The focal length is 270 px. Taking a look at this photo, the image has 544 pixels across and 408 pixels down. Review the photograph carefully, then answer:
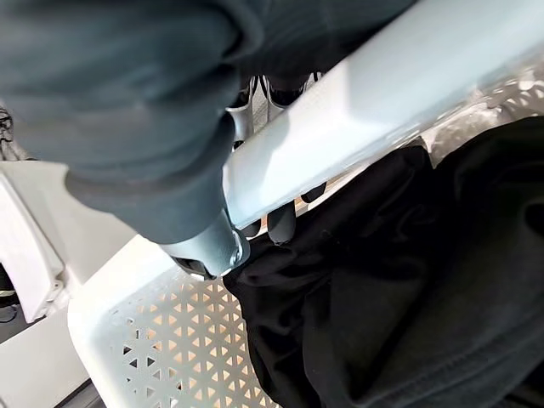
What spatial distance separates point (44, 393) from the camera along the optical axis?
0.466m

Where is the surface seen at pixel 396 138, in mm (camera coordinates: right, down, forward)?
(33, -18, 64)

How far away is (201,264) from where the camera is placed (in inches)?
3.18

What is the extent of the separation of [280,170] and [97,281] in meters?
0.116

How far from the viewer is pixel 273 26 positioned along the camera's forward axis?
52 millimetres

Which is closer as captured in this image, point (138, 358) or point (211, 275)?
point (211, 275)

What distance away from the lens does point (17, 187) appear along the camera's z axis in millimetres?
574

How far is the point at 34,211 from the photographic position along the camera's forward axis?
0.574 m

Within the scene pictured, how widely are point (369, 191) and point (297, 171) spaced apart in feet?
0.287

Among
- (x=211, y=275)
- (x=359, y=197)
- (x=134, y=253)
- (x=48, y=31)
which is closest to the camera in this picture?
(x=48, y=31)

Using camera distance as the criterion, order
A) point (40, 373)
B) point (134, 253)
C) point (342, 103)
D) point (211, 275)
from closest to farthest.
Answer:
point (342, 103), point (211, 275), point (134, 253), point (40, 373)

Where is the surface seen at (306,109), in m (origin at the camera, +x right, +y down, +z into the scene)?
(0.012, -0.026, 0.066)

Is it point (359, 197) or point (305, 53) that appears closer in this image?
point (305, 53)

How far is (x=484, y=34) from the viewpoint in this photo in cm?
4.6

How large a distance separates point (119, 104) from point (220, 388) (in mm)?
225

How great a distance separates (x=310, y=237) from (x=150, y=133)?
0.405 ft

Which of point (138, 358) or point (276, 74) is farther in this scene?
point (138, 358)

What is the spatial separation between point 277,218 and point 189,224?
63 millimetres

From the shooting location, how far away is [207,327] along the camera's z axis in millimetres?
219

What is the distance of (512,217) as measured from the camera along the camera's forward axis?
9.9 centimetres

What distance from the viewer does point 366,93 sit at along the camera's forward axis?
0.057 m

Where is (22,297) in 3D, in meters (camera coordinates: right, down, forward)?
(-0.593, 0.203, 0.675)
